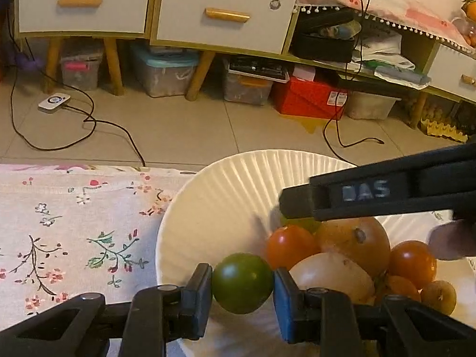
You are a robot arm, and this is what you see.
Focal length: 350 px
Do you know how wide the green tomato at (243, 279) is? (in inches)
roughly 1 inch
